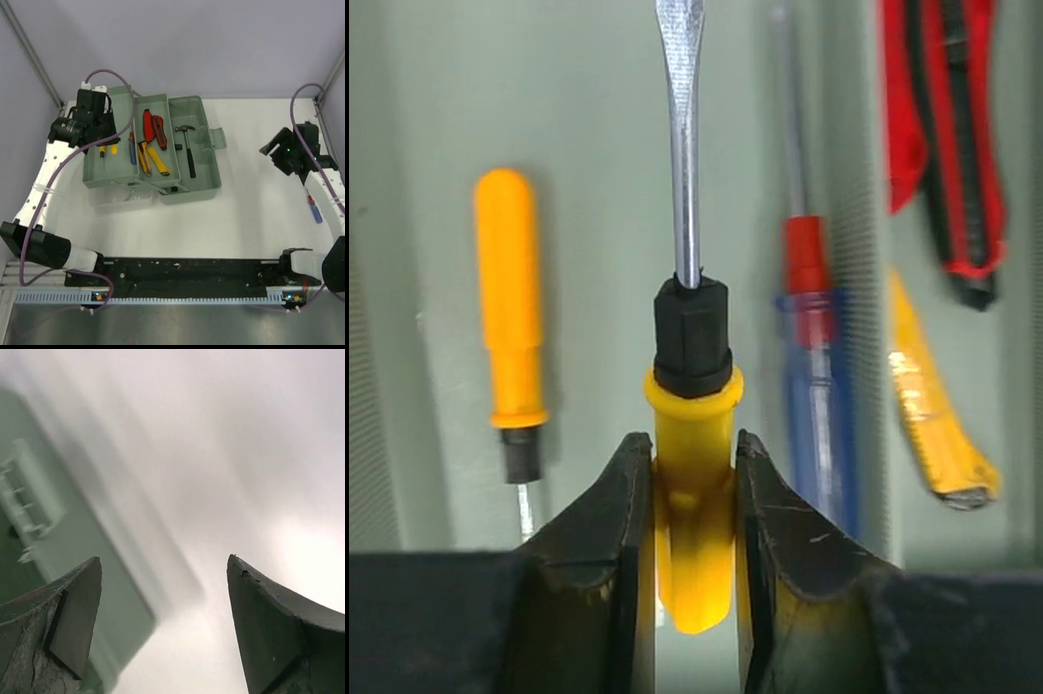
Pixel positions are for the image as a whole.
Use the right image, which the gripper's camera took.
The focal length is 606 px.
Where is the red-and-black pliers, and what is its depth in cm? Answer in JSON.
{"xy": [948, 140], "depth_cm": 25.7}
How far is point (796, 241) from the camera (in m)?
0.191
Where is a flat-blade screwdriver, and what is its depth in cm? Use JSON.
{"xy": [689, 364], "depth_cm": 10.5}
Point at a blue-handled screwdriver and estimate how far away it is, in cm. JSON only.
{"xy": [816, 402], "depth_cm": 19.7}
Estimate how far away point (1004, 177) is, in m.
0.275
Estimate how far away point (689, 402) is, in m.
0.108
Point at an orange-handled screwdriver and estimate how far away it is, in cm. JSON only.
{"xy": [504, 294], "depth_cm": 18.6}
